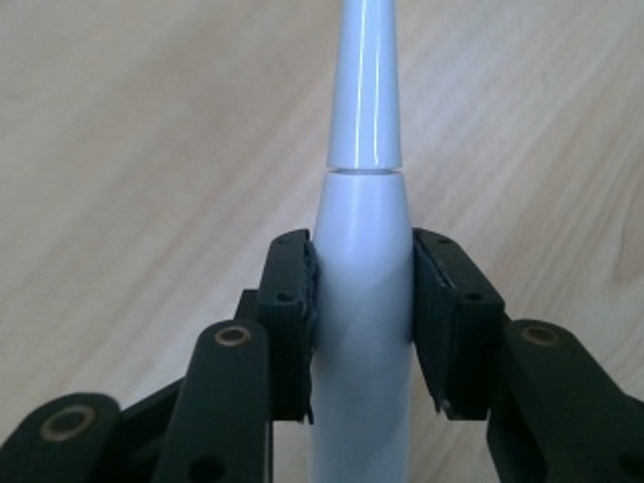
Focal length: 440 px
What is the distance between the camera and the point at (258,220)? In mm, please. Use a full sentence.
From the lens, the point at (258,220) is about 164 mm away.
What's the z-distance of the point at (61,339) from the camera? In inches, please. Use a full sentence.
Along the camera's viewing axis, the point at (61,339) is 6.5 in out.
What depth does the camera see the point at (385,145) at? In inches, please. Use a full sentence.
The point at (385,145) appears at a camera distance of 3.4 in.
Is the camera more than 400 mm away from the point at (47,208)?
nope
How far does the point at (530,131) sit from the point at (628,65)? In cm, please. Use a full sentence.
The direct distance between the point at (628,65) and the point at (530,131) works out to 4.3 cm.
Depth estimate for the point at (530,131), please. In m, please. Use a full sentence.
The depth of the point at (530,131) is 0.158 m.
